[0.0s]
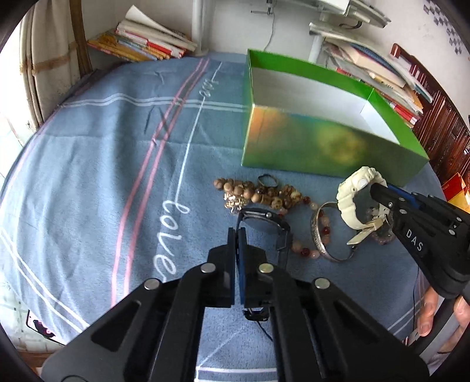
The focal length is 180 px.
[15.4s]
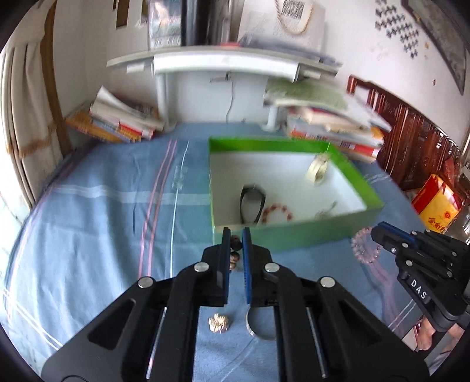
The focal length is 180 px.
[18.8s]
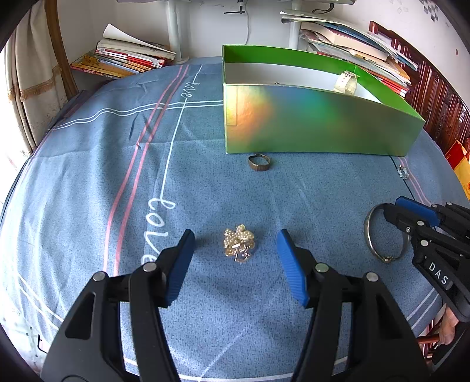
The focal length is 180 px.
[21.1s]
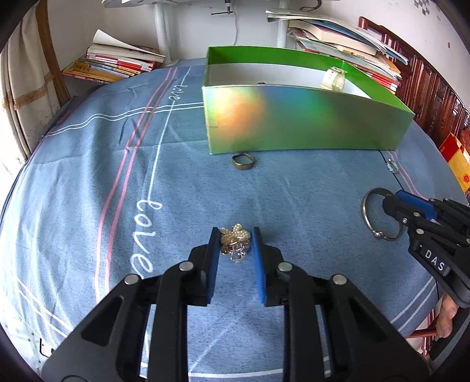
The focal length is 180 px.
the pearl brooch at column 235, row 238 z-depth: 4.6 inches
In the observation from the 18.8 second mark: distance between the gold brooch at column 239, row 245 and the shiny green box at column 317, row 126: 4.9 inches
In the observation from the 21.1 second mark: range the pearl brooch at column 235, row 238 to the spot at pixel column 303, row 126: 4.7 inches
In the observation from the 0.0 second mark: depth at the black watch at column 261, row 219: 5.0 inches
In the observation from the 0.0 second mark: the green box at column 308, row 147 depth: 6.1 inches
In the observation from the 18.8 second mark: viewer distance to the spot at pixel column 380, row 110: 5.0 inches
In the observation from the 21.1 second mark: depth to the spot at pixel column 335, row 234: 5.0 inches
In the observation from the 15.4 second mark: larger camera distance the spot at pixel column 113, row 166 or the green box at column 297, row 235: the spot at pixel column 113, row 166
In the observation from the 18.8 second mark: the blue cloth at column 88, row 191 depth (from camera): 5.8 inches
